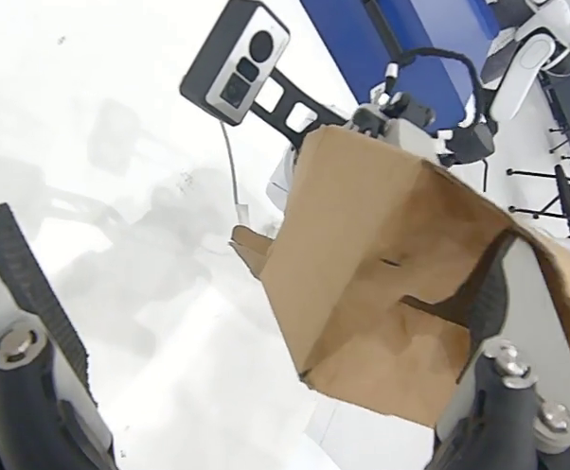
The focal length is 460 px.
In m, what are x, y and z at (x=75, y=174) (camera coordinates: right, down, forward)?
(-0.174, -0.050, 0.366)

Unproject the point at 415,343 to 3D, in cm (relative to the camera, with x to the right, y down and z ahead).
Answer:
(4.6, 3.8, 16.2)

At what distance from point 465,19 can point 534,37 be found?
1.625m

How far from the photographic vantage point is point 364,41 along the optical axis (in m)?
0.755

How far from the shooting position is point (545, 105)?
17.141 feet

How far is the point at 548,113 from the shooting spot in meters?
5.199

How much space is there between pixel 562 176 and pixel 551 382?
418.0 cm

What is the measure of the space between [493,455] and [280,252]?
0.468 feet

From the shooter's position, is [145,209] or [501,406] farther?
[145,209]

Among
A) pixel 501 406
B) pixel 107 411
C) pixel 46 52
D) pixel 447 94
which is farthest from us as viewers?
pixel 447 94

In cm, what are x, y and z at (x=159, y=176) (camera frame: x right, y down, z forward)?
(-12.0, -5.6, 42.8)

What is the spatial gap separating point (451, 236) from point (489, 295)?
3.5 cm

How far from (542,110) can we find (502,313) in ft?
19.441

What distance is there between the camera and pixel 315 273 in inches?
6.51

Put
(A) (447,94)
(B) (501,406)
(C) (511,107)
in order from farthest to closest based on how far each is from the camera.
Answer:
1. (C) (511,107)
2. (A) (447,94)
3. (B) (501,406)

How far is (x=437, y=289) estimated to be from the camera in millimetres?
146

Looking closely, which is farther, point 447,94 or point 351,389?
point 447,94

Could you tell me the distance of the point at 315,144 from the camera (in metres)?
0.210

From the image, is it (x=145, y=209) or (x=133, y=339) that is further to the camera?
(x=145, y=209)

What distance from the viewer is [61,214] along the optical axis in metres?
0.348

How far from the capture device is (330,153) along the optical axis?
190mm

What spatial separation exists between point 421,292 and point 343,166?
58mm

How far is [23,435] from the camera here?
2.63 inches
